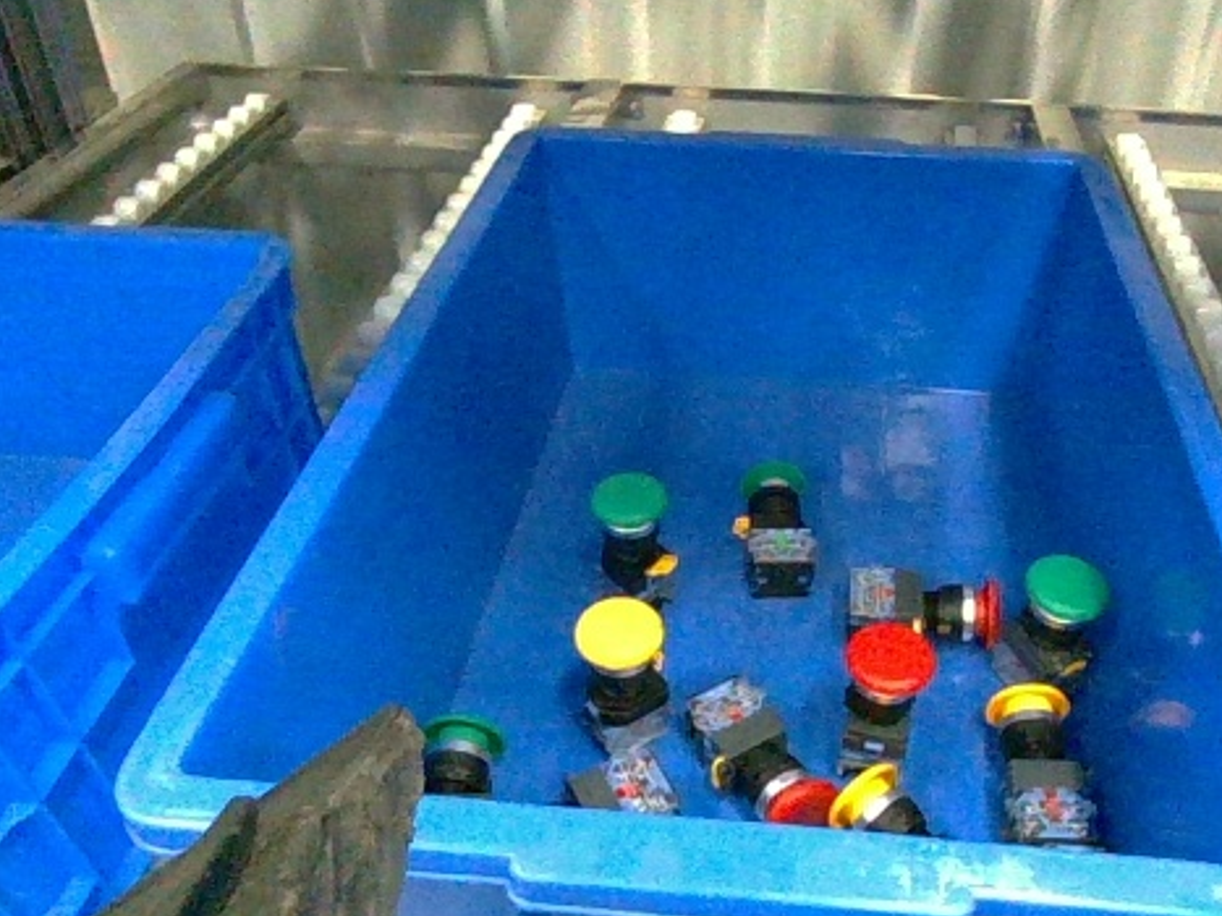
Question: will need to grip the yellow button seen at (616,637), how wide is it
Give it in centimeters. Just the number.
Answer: 4

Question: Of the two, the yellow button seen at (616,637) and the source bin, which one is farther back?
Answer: yellow button

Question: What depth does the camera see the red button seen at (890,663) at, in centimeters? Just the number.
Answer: 46

